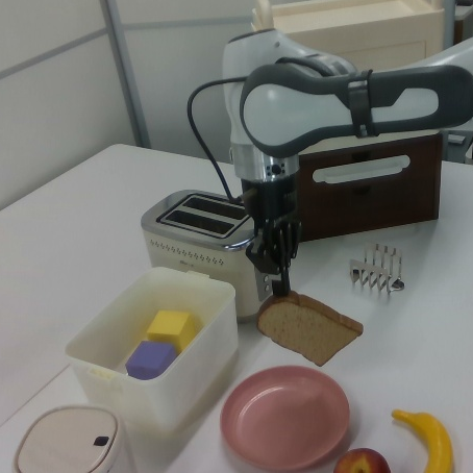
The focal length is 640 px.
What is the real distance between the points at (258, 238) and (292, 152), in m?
0.187
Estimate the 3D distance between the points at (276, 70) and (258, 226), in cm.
24.5
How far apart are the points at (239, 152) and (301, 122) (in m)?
0.171
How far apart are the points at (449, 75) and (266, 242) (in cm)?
35.3
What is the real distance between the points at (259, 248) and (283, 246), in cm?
4.9
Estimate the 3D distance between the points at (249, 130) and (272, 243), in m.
0.213
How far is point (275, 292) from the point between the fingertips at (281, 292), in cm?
1.5
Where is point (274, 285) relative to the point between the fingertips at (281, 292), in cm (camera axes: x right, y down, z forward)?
-1.0, -1.1, -1.7
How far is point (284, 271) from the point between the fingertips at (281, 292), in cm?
3.8
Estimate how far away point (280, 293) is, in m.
0.905
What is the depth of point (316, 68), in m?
0.714
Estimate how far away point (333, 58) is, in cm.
76.0
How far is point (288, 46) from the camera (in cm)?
76.6
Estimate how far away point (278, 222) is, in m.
0.873
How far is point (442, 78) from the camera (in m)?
0.608
